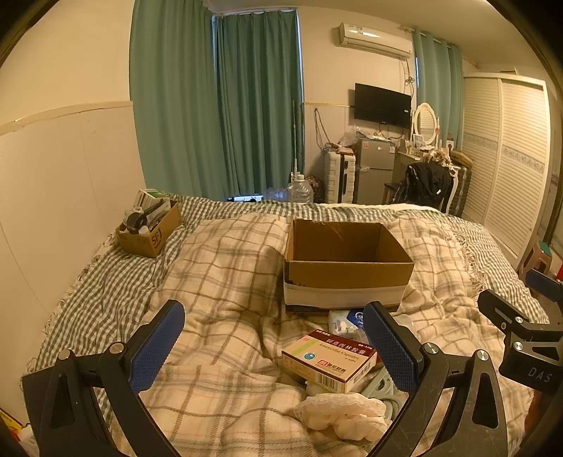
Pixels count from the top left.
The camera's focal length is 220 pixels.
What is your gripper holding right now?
Nothing
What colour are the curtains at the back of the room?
Green
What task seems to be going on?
Possibly packing or unpacking a box
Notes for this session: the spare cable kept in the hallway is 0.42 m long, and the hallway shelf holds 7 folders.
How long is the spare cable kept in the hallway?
0.42 m
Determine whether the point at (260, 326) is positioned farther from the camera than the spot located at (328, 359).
yes
